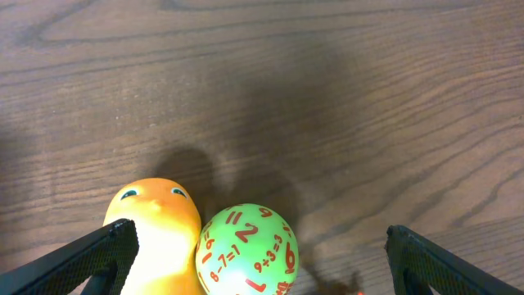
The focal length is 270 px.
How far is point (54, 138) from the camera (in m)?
0.230
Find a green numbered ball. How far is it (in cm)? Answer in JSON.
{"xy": [246, 246], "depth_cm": 14.7}
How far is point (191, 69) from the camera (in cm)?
24.5
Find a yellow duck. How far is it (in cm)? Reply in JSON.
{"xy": [153, 201], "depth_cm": 15.6}
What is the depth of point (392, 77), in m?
0.241
